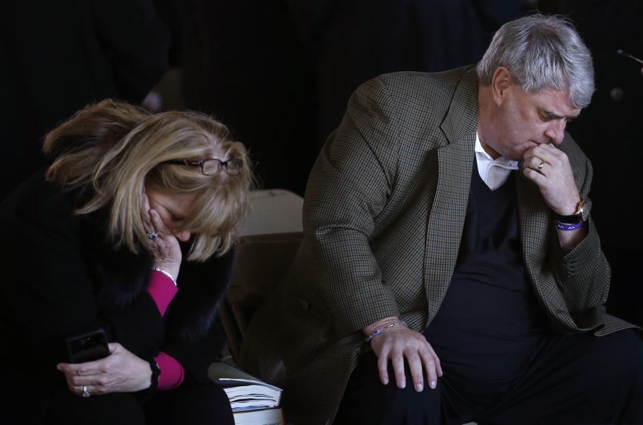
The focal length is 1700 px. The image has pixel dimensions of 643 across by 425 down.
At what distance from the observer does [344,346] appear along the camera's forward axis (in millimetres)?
4480

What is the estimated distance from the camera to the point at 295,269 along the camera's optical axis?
4.96 meters

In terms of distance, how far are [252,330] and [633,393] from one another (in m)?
1.24

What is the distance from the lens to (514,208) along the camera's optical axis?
4.92 m

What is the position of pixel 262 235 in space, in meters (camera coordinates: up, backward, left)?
(-0.08, -5.76, 0.20)

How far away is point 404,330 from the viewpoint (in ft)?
14.0

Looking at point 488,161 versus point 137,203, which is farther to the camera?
point 488,161

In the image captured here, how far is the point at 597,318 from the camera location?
4.84m

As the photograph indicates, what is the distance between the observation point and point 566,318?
188 inches

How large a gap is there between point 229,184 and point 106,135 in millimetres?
315

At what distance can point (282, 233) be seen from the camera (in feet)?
19.1

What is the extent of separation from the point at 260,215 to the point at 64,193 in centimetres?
240

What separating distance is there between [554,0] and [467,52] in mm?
742

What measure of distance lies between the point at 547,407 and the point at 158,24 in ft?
7.21

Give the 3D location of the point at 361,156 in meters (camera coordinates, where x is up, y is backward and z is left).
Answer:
(0.15, -4.57, -0.11)

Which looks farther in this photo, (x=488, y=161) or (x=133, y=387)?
(x=488, y=161)

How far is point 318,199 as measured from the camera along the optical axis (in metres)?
4.57

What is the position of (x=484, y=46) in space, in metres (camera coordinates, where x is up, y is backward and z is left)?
(0.70, -7.15, -0.69)

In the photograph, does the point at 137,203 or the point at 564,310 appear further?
the point at 564,310

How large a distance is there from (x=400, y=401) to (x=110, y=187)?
96cm

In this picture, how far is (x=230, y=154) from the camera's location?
13.1ft
